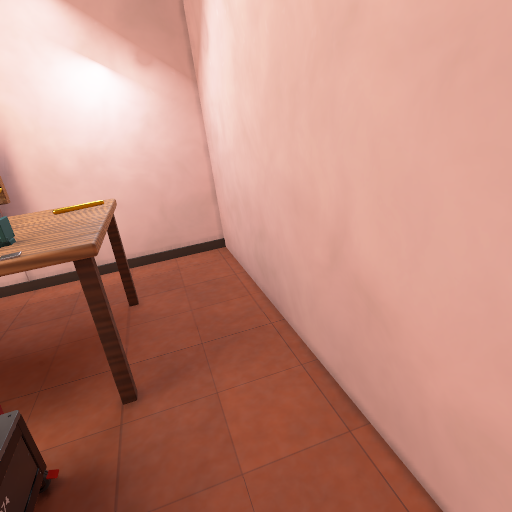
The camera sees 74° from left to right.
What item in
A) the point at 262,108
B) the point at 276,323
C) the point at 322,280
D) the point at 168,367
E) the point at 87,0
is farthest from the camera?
the point at 87,0

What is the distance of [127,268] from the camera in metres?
2.159

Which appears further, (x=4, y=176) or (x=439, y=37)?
(x=4, y=176)

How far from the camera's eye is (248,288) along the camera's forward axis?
7.429ft

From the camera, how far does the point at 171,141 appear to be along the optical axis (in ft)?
9.021

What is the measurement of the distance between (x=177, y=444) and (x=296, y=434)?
1.365ft

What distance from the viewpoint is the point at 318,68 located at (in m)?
0.969

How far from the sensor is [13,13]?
7.296 feet

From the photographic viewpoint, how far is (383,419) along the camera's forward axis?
1074mm

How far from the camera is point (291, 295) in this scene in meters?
1.659

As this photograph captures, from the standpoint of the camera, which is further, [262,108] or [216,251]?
[216,251]

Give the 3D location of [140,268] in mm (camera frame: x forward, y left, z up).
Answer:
(2900, 986, -107)

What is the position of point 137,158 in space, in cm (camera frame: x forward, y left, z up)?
(271.1, 94.5, 77.8)

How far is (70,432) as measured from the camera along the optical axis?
130.1cm

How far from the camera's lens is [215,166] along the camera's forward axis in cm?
274.2

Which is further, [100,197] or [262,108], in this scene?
[100,197]

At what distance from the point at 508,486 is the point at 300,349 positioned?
0.968 m

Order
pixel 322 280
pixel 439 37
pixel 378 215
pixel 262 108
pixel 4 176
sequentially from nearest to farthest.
pixel 439 37
pixel 378 215
pixel 322 280
pixel 262 108
pixel 4 176

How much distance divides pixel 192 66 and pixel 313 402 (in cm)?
253.4

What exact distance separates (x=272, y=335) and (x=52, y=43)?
8.053 ft

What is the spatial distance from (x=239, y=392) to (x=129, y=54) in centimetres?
246.4

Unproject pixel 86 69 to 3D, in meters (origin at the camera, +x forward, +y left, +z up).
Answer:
(2.434, 1.214, 1.336)

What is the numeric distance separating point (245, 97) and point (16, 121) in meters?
1.819
